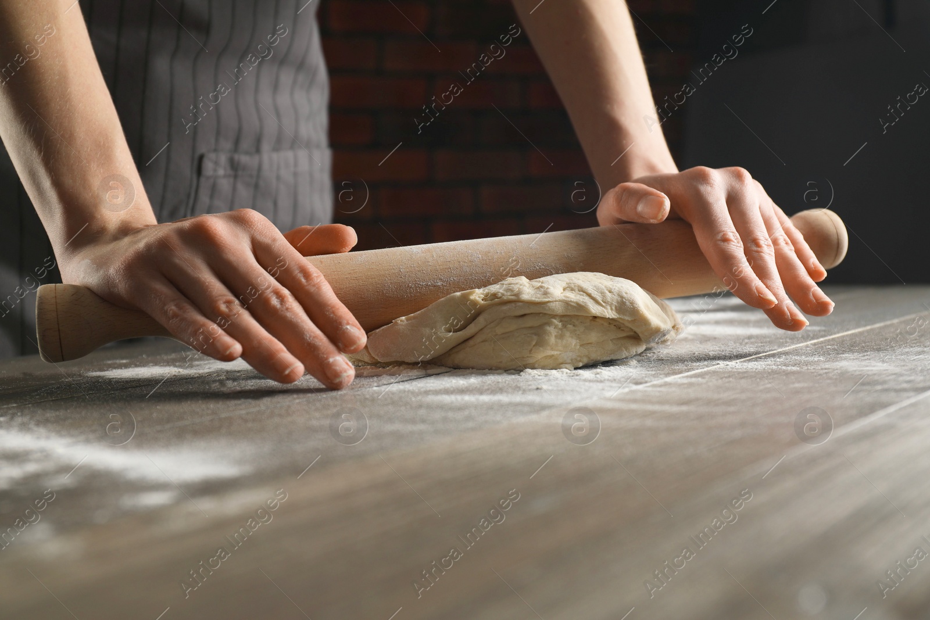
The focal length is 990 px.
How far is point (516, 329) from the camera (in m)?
0.498
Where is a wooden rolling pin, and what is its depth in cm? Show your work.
Location: (449, 271)
Opposite edges: (41, 321), (844, 232)
Apparent span = sqrt((844 - 41)**2 + (321 - 232)**2) = 808 px
Real span ~ 42.6 cm
Depth = focal length * real span / apparent span = 990 * 42.6 / 808 = 52.2 cm
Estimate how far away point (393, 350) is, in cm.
50.4
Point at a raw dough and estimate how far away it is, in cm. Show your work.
Location: (528, 325)
Opposite edges: (350, 358), (673, 311)
Apparent span = sqrt((673 - 350)**2 + (358 - 311)**2) = 326 px
Real span ~ 16.5 cm
Depth = focal length * real span / apparent span = 990 * 16.5 / 326 = 50.1 cm
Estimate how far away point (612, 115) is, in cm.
65.1
